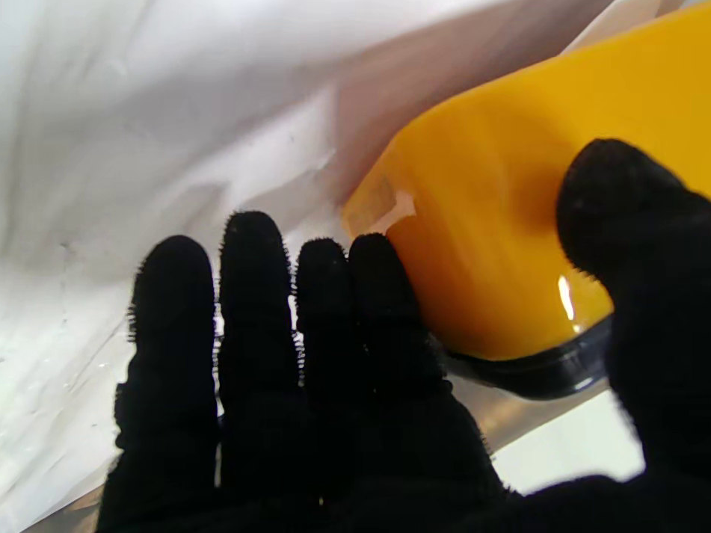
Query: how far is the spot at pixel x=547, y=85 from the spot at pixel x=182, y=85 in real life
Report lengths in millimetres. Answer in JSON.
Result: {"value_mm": 93}
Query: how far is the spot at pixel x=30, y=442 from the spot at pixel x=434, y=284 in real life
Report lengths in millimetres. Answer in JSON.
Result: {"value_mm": 272}
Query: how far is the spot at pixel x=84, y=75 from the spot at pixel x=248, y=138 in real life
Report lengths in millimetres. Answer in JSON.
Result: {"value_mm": 45}
